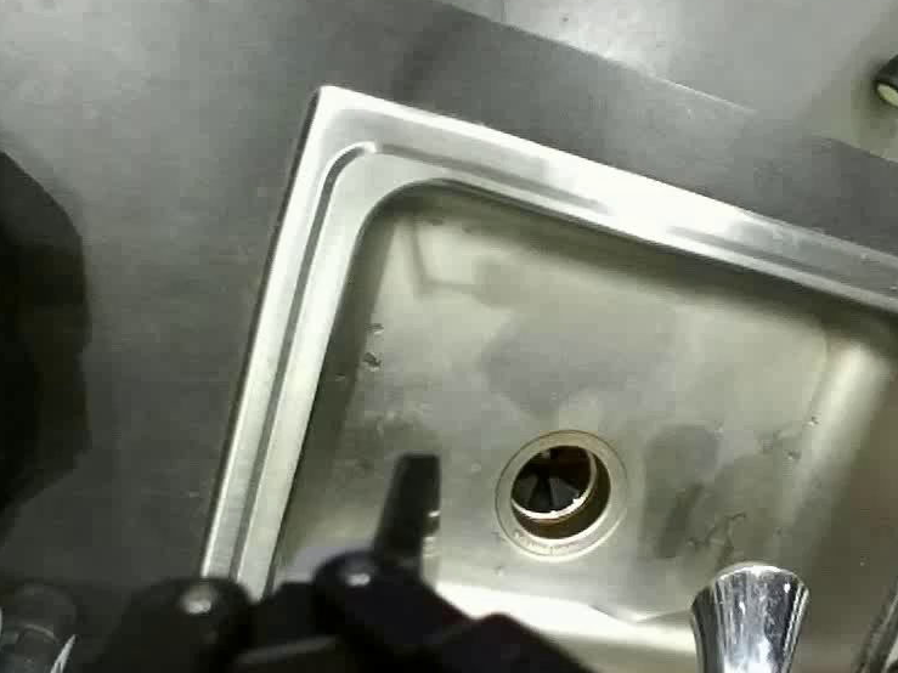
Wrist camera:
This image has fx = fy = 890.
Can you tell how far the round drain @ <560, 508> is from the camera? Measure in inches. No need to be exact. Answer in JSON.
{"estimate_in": 31}
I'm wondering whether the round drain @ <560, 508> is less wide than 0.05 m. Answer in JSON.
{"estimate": false}
